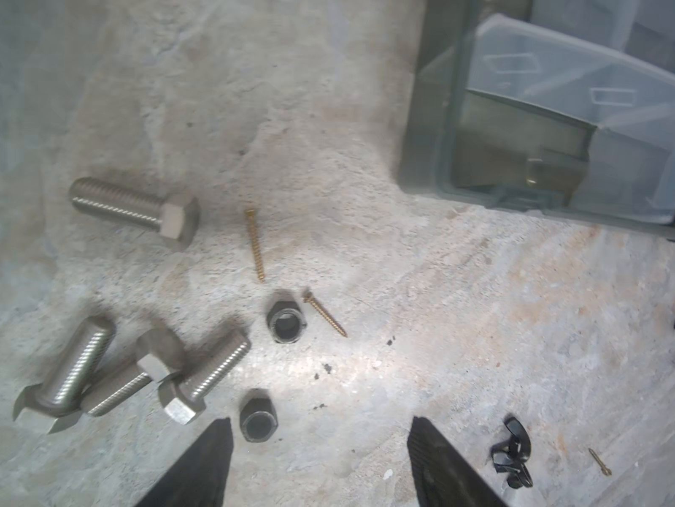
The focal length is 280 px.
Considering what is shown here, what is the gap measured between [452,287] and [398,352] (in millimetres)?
57

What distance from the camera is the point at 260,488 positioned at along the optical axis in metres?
0.181

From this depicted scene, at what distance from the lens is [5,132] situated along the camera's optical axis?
0.387 ft

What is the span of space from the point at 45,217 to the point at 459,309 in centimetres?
24.6

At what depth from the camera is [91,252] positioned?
13.3 cm

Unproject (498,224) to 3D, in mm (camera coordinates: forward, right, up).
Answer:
(207, 112, 18)

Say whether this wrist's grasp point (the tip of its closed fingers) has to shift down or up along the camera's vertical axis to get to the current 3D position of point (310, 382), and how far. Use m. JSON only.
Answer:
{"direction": "down", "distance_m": 0.023}

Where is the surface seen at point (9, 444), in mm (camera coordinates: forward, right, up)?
(132, -173, -93)

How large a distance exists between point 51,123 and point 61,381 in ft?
0.362

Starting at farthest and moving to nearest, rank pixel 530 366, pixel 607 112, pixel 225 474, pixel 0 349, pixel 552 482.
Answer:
pixel 552 482
pixel 530 366
pixel 607 112
pixel 0 349
pixel 225 474

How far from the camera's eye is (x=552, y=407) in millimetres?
258

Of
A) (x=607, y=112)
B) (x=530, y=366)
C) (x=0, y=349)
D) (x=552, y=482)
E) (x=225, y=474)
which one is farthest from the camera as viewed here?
(x=552, y=482)

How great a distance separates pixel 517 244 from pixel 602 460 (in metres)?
0.259

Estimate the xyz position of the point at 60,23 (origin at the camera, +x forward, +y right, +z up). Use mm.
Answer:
(120, -119, 92)

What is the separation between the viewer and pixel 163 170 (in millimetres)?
138

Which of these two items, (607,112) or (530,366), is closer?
(607,112)

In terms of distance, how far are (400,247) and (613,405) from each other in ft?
0.936

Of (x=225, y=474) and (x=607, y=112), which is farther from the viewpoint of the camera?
(x=607, y=112)

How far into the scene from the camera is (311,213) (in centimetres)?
16.4

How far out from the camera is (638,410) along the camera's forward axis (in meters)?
0.297

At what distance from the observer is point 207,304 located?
153 millimetres

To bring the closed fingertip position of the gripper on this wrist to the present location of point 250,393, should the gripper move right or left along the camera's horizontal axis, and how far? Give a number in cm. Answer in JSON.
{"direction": "left", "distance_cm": 4.8}

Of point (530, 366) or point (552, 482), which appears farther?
point (552, 482)

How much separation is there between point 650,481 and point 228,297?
501mm

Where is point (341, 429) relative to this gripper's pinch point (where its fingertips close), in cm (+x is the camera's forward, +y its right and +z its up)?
(10.2, 0.9, -5.9)

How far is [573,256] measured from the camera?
0.235 m

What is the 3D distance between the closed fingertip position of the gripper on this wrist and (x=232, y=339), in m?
0.078
